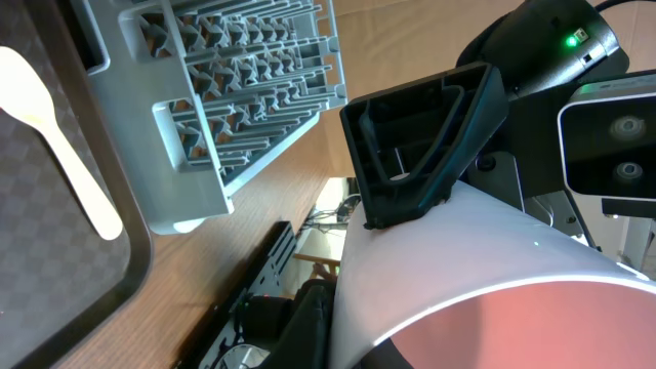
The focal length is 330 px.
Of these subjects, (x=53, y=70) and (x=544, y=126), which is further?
(x=53, y=70)

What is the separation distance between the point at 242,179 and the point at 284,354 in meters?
0.407

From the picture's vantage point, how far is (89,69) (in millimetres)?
271

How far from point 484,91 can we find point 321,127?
2.509 feet

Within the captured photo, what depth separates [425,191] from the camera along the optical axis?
0.088 m

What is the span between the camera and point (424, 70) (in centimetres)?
75.7

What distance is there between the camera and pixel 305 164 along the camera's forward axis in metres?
0.751

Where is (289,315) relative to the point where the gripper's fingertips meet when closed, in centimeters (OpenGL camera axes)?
(-5.1, -12.9, -32.1)

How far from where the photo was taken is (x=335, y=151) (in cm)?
90.3

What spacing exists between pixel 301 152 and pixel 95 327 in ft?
1.673

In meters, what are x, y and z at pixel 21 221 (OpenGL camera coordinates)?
(-0.220, -0.026, -0.234)

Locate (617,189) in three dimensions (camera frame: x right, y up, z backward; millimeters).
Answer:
(115, -2, -132)

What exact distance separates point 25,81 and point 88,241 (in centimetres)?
12.9

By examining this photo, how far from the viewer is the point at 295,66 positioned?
68.4cm

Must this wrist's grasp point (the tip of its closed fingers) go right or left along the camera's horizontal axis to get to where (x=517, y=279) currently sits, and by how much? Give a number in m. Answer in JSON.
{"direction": "right", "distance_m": 0.031}

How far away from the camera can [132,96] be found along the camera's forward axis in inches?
10.89

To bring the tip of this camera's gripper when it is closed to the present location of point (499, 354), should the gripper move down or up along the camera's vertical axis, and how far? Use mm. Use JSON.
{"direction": "down", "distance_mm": 18}

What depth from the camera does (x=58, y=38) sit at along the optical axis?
0.832 ft

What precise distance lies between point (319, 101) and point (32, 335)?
51.3 cm

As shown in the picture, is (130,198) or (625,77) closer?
(625,77)

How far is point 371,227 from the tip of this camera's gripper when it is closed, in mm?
25

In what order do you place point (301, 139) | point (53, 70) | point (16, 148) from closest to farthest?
point (16, 148) → point (53, 70) → point (301, 139)

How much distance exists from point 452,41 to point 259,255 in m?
0.600

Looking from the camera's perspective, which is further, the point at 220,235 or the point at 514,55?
the point at 220,235

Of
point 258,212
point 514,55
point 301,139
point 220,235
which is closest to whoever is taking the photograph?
point 514,55

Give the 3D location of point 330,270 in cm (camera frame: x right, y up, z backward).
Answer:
(-0.2, -54.8, -215.8)

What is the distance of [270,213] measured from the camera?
1.904 ft
